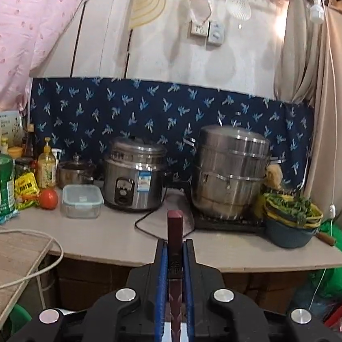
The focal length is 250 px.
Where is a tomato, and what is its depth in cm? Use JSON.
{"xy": [48, 198], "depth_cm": 83.4}
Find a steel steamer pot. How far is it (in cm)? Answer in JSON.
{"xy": [231, 174], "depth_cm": 84.4}
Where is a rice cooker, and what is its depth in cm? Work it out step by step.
Location: (134, 177)
Edges: (130, 211), (137, 139)
Size in pixels = √((137 - 130)² + (211 - 139)²) = 72 px
Actual size ≈ 27.4 cm
Distance = focal length · actual size / size in pixels = 250 · 27.4 / 72 = 95.1 cm
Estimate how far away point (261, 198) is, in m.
0.935
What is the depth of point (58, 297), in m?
0.832
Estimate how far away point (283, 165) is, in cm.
115.8
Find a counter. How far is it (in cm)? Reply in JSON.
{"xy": [109, 239], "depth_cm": 74.4}
